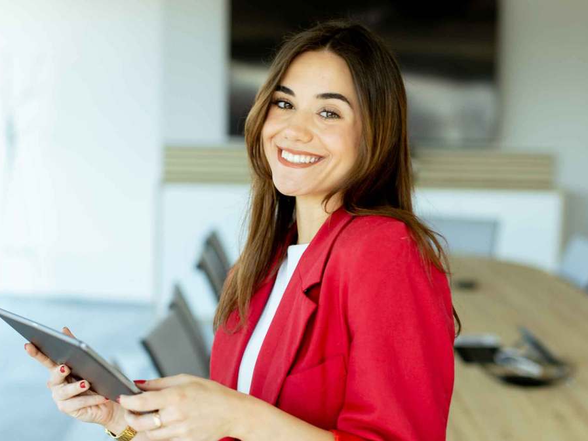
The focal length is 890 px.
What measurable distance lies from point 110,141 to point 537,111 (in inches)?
133

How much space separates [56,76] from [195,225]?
1727 millimetres

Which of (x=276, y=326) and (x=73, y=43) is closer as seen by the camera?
(x=276, y=326)

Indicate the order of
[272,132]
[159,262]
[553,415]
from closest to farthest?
1. [272,132]
2. [553,415]
3. [159,262]

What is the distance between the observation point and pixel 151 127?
23.1ft

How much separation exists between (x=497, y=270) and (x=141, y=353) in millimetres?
1923

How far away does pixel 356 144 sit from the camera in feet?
4.82

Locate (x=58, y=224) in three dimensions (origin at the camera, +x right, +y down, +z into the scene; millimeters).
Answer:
(-1897, 32, 7122)

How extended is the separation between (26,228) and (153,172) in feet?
3.70

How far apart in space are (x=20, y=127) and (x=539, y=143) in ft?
13.5

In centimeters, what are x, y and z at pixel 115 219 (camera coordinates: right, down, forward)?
(-144, -1, 712)

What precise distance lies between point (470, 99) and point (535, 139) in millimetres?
631

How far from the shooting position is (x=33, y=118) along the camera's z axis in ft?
22.9

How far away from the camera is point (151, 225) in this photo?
7117 mm

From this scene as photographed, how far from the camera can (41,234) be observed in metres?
7.14

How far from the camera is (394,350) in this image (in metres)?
1.23

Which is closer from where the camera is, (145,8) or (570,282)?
(570,282)

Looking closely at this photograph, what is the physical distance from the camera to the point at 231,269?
5.87 feet

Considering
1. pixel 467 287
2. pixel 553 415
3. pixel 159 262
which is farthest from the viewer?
pixel 159 262

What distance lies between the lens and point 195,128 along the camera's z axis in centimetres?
702

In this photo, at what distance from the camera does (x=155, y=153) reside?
706 centimetres

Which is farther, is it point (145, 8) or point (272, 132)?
point (145, 8)

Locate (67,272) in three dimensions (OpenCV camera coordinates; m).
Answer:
(-1.83, 0.43, 7.17)
